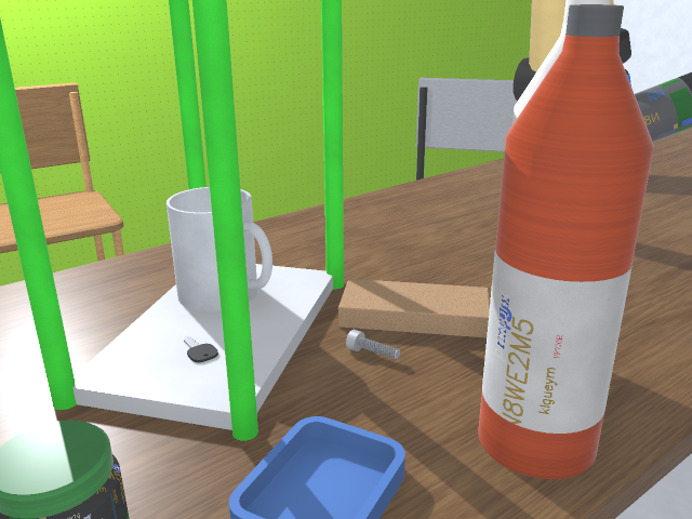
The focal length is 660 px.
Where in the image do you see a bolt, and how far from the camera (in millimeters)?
(360, 343), 615 millimeters

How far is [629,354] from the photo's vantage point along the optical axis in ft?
2.019

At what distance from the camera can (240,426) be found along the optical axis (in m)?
0.500

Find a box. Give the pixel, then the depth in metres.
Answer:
(415, 307), 0.653 metres

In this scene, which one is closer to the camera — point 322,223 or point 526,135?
point 526,135

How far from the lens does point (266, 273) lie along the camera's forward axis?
0.638 m

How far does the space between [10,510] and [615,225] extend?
35.9 cm

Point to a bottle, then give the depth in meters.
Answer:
(563,254), 0.398 meters

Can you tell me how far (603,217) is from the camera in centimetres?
38.6

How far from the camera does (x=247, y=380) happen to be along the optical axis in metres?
0.485

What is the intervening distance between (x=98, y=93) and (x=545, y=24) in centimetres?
225.6

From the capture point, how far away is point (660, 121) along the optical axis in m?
1.073

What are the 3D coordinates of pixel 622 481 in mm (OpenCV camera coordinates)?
(195, 156, 462)

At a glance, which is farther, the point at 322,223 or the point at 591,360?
the point at 322,223

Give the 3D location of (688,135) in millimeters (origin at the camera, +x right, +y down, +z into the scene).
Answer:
(737, -266, 1414)

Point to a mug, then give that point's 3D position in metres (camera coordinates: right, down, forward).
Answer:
(201, 249), at (-0.139, -0.010, 0.633)

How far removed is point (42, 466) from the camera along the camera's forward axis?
331 mm

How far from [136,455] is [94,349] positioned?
0.565 ft

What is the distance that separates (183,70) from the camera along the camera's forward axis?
686 mm

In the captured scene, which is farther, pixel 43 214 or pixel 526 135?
pixel 43 214

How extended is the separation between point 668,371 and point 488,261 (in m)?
0.270
